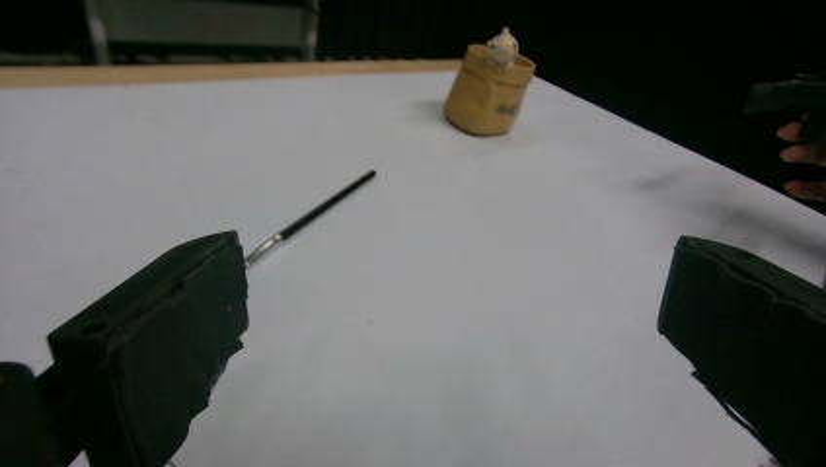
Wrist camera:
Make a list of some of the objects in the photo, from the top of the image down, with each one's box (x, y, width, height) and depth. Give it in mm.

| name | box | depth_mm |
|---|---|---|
| small white figurine | [487, 27, 31, 41] | 398 |
| brown pot | [444, 45, 92, 91] | 432 |

